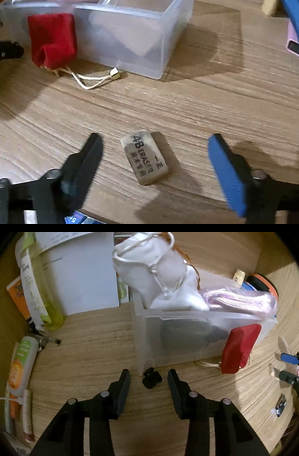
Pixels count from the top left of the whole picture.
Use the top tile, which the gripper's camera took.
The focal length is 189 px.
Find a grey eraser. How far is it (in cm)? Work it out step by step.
Location: (145, 160)
Opposite edges: (129, 163), (159, 149)
Span in the image = √((159 − 129)² + (163 − 149)²) = 33 px
Real span ≈ 2.4 cm
Distance from the camera = focal length × real span ÷ span in the image = 189 × 2.4 ÷ 33 = 13.7 cm
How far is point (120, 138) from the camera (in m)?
0.151
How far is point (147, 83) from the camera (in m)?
0.189
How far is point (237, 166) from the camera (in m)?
0.077
